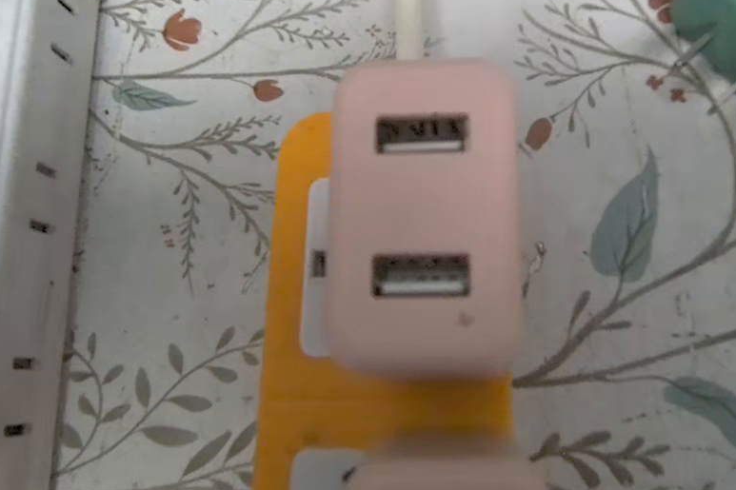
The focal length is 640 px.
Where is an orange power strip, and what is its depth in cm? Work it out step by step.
Location: (282, 413)
Edges: (261, 378), (510, 398)
Apparent span = sqrt((510 - 261)^2 + (398 - 378)^2) = 250 px
Actual span: about 4.5 cm
Distance from the camera = focal length * actual span / apparent span = 640 * 4.5 / 250 = 11.5 cm
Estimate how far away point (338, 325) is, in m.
0.086
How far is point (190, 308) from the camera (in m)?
0.161
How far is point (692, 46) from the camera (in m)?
0.159
